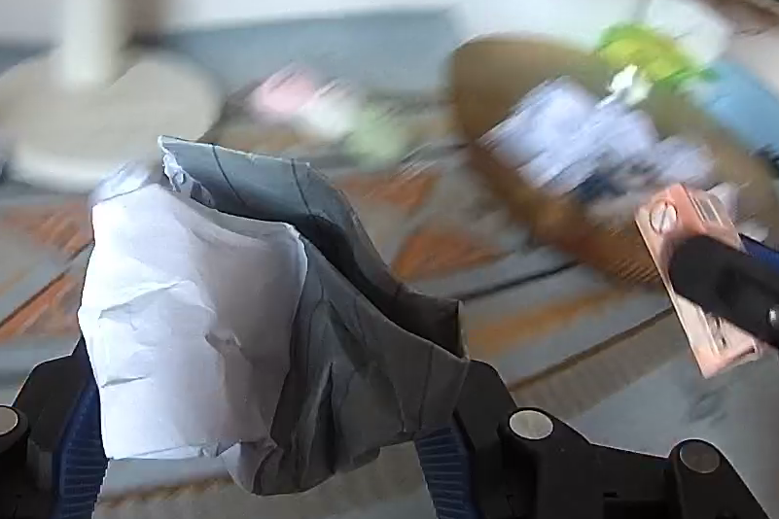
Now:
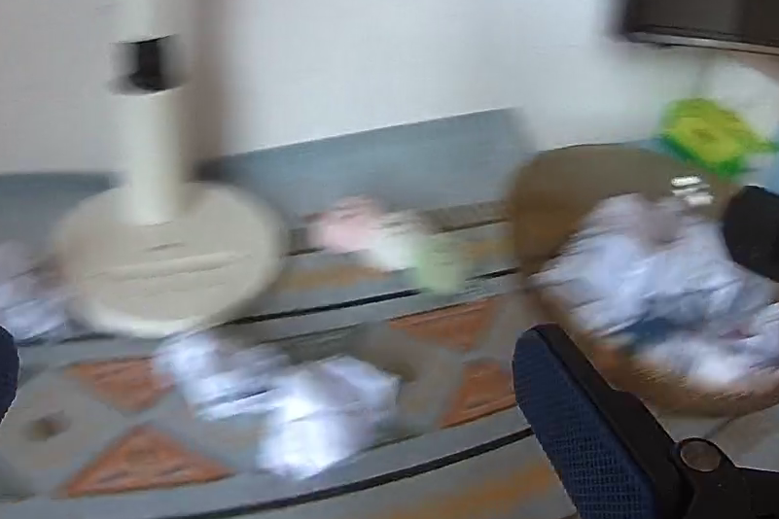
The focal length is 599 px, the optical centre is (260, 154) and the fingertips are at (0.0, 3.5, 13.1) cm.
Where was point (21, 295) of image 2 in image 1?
out of view
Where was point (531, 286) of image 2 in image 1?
[474, 152]
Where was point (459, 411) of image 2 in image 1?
[409, 267]
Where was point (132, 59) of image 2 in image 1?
out of view
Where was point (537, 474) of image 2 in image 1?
[507, 328]
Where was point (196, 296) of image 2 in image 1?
[131, 149]
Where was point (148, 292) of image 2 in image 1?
[81, 142]
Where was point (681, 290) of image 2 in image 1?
[630, 153]
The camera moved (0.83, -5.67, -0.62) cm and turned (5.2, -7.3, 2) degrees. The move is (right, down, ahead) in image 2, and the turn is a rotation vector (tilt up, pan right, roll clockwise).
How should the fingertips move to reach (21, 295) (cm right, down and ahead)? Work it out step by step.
In image 1: out of view, so can't triangulate
Depth by eye ≈ 31.2 cm
Right of the camera ≈ -13.4 cm
Down from the camera ≈ 8.0 cm
From the fingertips = (right, down, depth) − fingertips = (-13.4, 8.0, 31.2) − (0.0, 3.5, 13.1) = (-13.4, 4.5, 18.1) cm
If I closed now, would that point be between the fingertips? no
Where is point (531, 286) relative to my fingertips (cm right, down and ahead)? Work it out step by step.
In image 1: (474, 152)
Lens distortion: too large to triangulate
Depth by eye ≈ 29.6 cm
Right of the camera ≈ 14.7 cm
Down from the camera ≈ 7.2 cm
From the fingertips = (right, down, depth) − fingertips = (14.7, 7.2, 29.6) − (0.0, 3.5, 13.1) = (14.7, 3.7, 16.5) cm
If I closed now, would that point be between the fingertips? no
